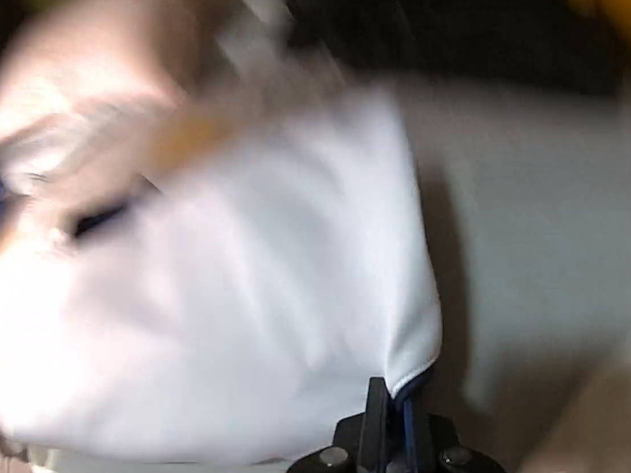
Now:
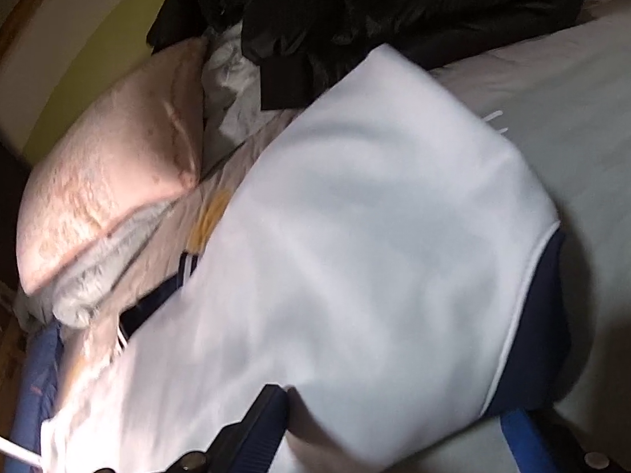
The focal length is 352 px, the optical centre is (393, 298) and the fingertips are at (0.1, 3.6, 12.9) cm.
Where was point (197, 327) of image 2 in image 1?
[144, 274]
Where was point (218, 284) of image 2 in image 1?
[167, 243]
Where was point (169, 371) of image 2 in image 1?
[111, 300]
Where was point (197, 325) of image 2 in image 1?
[144, 273]
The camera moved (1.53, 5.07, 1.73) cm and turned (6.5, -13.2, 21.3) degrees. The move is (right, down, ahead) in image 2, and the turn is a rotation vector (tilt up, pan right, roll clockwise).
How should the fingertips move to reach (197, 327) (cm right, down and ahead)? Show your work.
In image 1: (144, 274)
Lens distortion: too large to triangulate
Estimated depth ~ 19.7 cm
Right of the camera ~ -12.4 cm
Down from the camera ~ 1.9 cm
Offset = (right, down, depth) - fingertips = (-12.4, 1.9, 19.7) - (0.1, 3.6, 12.9) = (-12.5, -1.7, 6.8) cm
Would closing now pinch that exact spot? no
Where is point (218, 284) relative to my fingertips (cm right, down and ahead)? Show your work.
In image 1: (167, 243)
Lens distortion: too large to triangulate
Estimated depth ~ 18.5 cm
Right of the camera ~ -10.1 cm
Down from the camera ~ -0.8 cm
Offset = (right, down, depth) - fingertips = (-10.1, -0.8, 18.5) - (0.1, 3.6, 12.9) = (-10.2, -4.4, 5.6) cm
Would closing now pinch that exact spot? no
